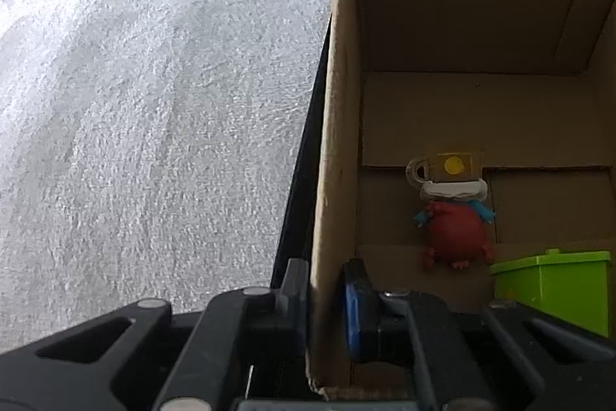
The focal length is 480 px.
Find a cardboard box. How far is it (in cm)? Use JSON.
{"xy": [532, 57], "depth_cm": 22.6}
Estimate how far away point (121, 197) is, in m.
0.233
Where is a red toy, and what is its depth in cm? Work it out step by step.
Position in the image: (456, 238)
Opposite edges: (458, 202), (458, 268)
Size in the image = 268 − 202 = 66 px
Real size ≈ 2.6 cm
Distance = focal length × real size ÷ size in the image = 480 × 2.6 ÷ 66 = 18.9 cm
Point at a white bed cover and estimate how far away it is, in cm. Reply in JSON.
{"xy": [61, 116], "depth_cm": 27.2}
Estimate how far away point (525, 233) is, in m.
0.191
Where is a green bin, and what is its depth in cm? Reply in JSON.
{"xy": [567, 285], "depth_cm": 13.6}
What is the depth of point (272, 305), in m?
0.100
